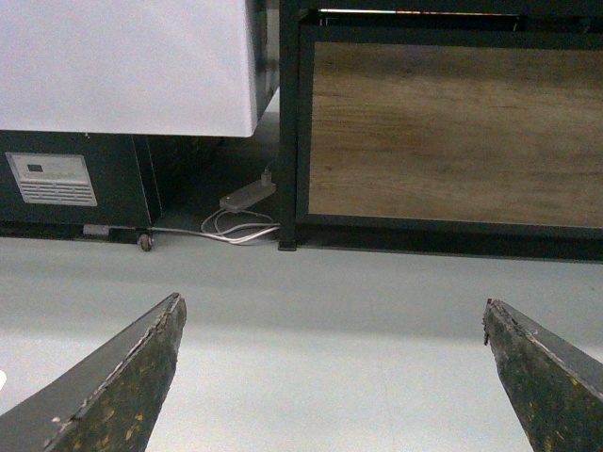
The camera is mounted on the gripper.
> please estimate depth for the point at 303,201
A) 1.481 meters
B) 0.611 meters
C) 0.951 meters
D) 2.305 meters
C) 0.951 meters
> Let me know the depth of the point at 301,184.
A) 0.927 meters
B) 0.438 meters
A) 0.927 meters
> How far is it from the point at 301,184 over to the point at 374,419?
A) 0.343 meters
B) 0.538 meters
B) 0.538 meters
